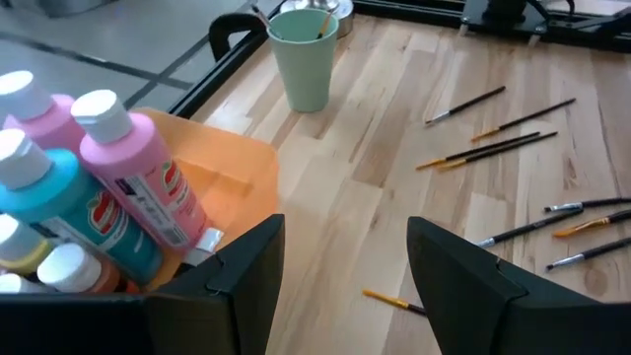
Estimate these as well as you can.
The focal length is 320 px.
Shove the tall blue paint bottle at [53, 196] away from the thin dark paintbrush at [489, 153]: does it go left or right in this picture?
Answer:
Left
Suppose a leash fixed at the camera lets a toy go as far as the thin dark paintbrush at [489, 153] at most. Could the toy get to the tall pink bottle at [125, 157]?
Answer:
Yes
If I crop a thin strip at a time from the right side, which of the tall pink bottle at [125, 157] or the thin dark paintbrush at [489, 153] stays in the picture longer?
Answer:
The tall pink bottle
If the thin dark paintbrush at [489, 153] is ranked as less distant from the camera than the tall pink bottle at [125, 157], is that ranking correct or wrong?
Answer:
Wrong
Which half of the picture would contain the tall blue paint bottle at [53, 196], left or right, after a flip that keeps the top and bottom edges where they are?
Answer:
Right
